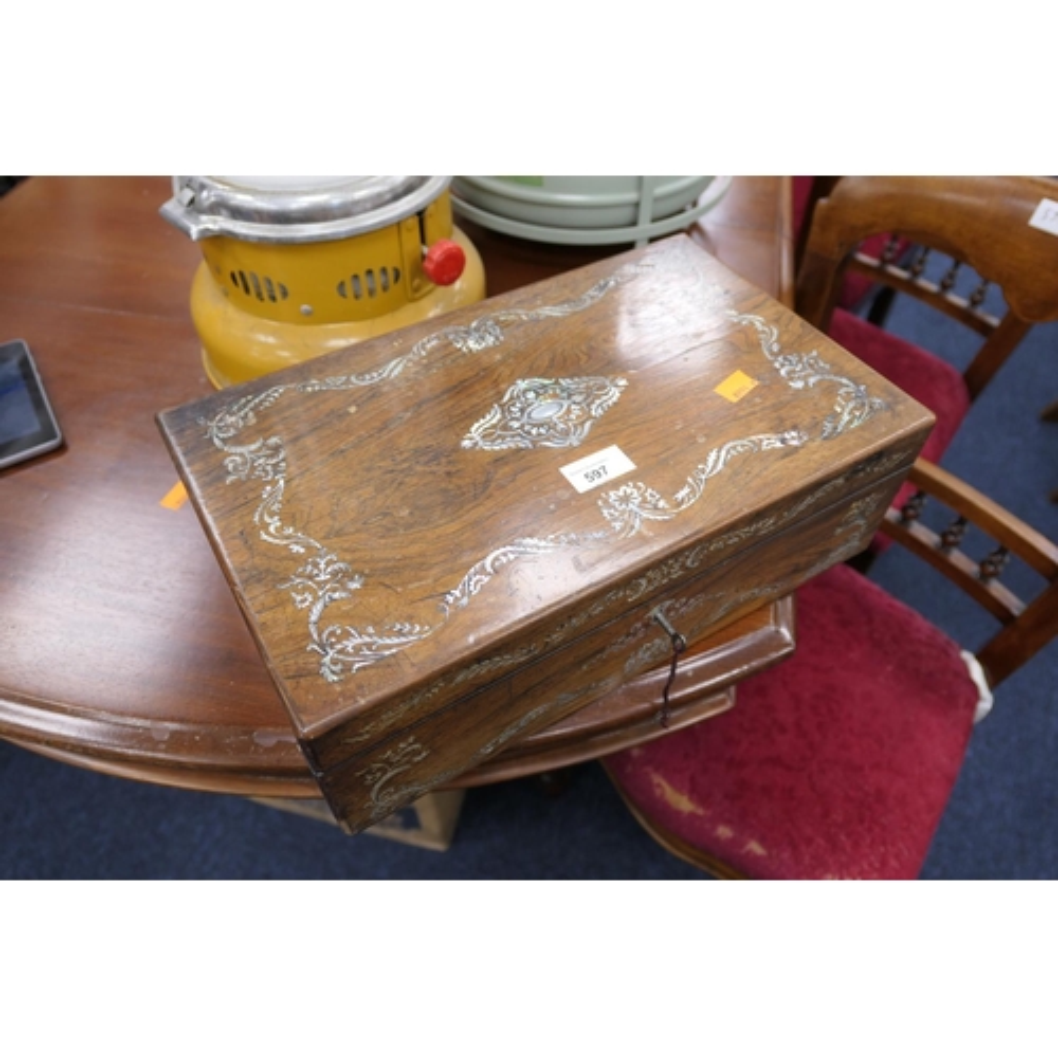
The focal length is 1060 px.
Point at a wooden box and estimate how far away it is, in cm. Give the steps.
Position in the image: (527, 502)
Opposite edges: (248, 610), (877, 375)
Span in pixels = sqrt((877 - 248)**2 + (610 - 375)**2) = 671 px
Real span ~ 44.0 cm
Depth = focal length * real span / span in pixels = 1060 * 44.0 / 671 = 69.5 cm
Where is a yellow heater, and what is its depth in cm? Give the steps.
Position in the image: (318, 265)
Opposite edges: (195, 278), (470, 244)
Span in pixels = sqrt((470 - 195)**2 + (278 - 244)**2) = 277 px
Real span ~ 20.5 cm
Depth = focal length * real span / span in pixels = 1060 * 20.5 / 277 = 78.4 cm
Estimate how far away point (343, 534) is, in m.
0.658
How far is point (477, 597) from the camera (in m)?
0.631
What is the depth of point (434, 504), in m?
0.675
